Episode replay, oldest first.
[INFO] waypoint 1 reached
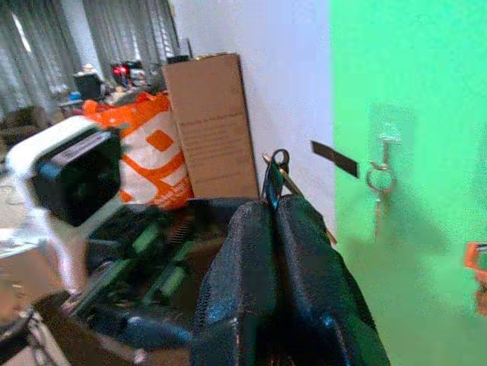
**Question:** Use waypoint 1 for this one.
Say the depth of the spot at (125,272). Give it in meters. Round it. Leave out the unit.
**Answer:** 0.15

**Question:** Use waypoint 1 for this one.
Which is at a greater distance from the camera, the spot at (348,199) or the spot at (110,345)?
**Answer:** spot at (348,199)

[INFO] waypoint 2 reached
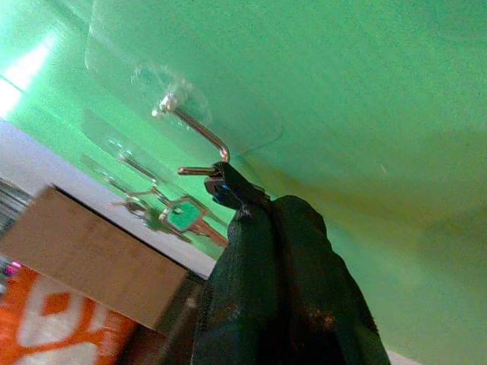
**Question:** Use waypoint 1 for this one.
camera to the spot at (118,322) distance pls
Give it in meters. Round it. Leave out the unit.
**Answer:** 0.13

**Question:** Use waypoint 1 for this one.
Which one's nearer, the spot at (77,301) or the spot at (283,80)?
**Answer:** spot at (77,301)

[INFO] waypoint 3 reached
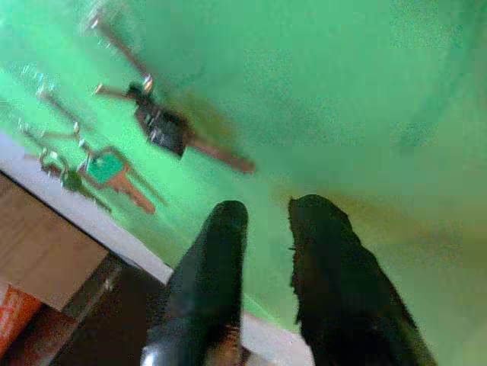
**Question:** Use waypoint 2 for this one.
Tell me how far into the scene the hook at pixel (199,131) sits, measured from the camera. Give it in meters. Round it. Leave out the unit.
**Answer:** 0.10

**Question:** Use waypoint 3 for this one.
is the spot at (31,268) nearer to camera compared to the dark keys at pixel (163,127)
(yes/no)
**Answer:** No.

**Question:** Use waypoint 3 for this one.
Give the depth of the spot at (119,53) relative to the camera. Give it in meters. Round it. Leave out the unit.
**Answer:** 0.10

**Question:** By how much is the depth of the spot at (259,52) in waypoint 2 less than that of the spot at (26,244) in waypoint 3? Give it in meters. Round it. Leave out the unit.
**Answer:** 0.60

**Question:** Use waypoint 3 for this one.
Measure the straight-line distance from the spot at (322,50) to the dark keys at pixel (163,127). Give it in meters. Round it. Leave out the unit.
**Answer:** 0.06

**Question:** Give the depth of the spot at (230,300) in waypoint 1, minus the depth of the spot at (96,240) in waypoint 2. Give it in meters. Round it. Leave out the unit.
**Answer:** -0.66

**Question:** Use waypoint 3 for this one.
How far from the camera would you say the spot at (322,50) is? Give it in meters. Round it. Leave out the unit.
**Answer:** 0.06

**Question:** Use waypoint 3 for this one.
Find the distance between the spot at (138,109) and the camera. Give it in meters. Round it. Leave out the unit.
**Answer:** 0.11

